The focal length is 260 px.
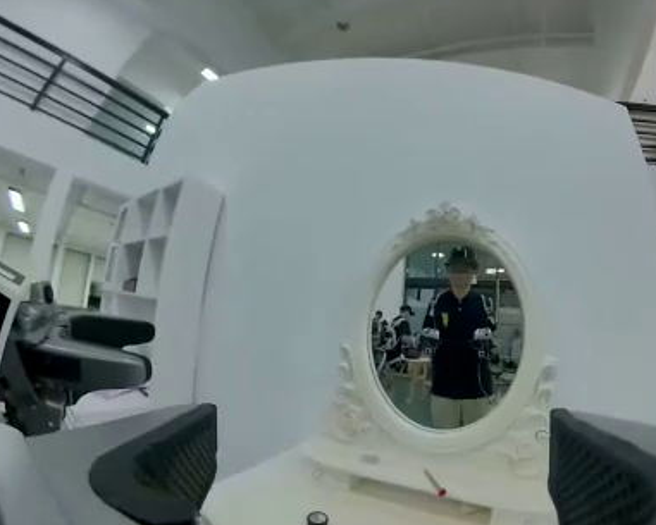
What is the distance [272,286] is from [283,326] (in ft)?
0.605

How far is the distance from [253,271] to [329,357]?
0.570 meters

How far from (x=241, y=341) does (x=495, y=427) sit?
3.529 ft

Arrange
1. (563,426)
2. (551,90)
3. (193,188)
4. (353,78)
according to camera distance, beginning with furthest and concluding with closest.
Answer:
(193,188) > (353,78) > (551,90) > (563,426)

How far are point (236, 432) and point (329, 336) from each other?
72.6cm

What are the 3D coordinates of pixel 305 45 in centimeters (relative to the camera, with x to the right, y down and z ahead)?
(-48.8, -360.2, 374.4)

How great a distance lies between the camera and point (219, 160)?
175.2 centimetres

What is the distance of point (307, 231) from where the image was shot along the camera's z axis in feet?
3.597

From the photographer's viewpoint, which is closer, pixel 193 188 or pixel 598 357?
pixel 598 357

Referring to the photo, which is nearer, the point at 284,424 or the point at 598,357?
the point at 598,357

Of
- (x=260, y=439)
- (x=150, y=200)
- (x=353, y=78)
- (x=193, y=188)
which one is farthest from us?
(x=150, y=200)

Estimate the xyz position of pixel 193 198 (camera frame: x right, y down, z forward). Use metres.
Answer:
(-0.757, -0.360, 1.414)

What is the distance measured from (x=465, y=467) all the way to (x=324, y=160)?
49.38 inches

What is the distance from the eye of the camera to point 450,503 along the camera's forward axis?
473mm

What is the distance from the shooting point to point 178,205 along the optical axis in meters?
1.343

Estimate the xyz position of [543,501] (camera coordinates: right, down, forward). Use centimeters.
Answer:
(45.5, 53.1, 31.4)

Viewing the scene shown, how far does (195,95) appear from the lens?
266.1cm

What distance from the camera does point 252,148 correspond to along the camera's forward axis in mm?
1541

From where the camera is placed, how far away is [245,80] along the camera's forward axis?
1984 mm

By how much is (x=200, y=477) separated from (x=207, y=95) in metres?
3.186

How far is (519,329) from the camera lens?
0.594 meters

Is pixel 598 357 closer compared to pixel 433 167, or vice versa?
pixel 598 357

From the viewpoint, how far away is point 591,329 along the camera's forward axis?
47.1 cm
